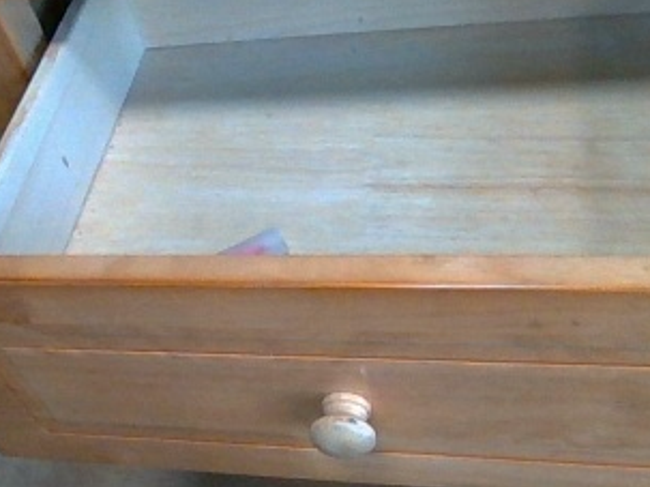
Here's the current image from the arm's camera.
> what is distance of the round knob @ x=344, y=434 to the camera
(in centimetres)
31.7 centimetres.
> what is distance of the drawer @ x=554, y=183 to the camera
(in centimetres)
42.3 centimetres.
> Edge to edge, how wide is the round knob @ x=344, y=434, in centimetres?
2.1 centimetres.
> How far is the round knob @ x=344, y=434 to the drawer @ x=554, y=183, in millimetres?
194 millimetres.
